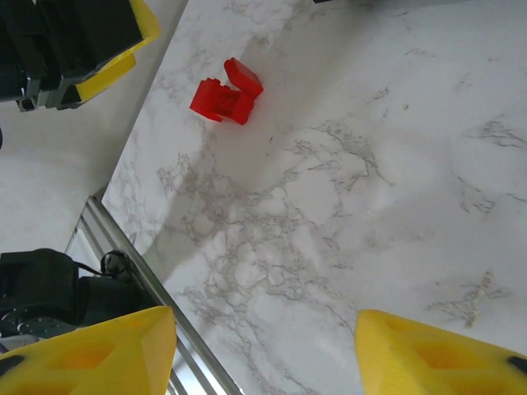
- Is 'go left' good advice for getting the gripper to the metal rail located at x=154, y=284, judging by the camera view?
- yes
- Taking leftward in the camera view as positive, is the sideways position of the red legos located at x=225, y=93 minus that of the gripper positive or negative?
- positive
